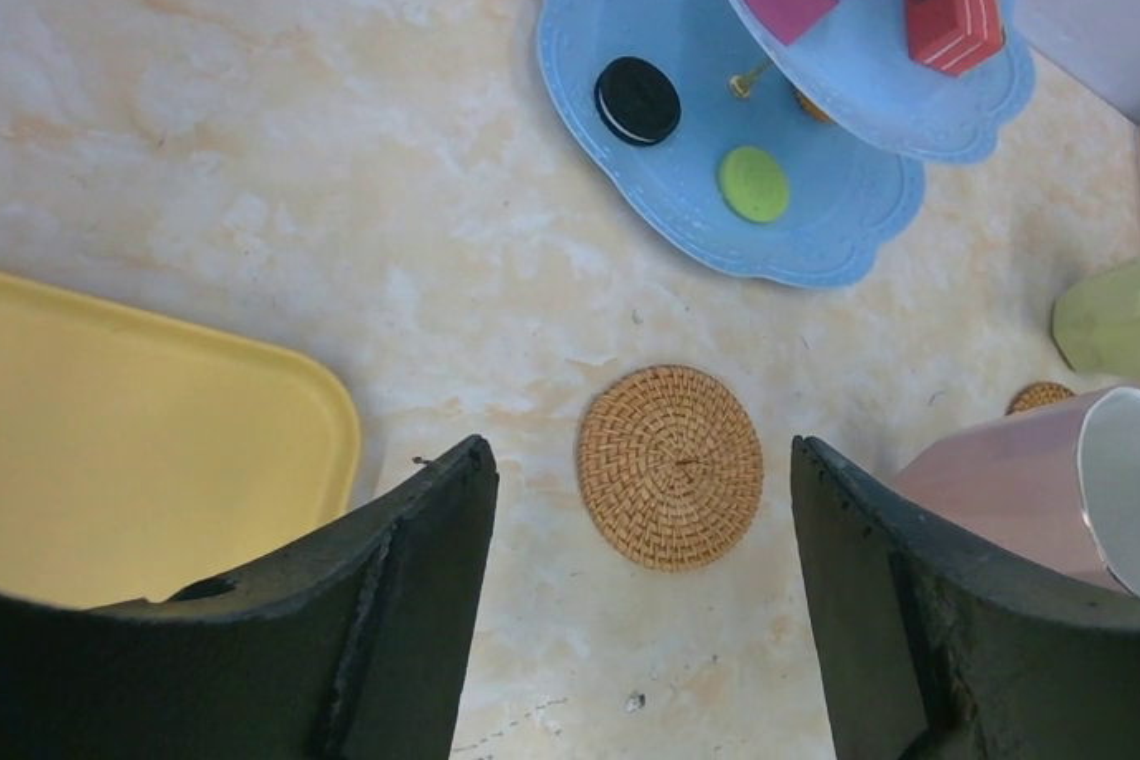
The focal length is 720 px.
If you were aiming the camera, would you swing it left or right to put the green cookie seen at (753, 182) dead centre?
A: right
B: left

A

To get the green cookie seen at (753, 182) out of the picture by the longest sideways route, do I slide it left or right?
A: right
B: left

B

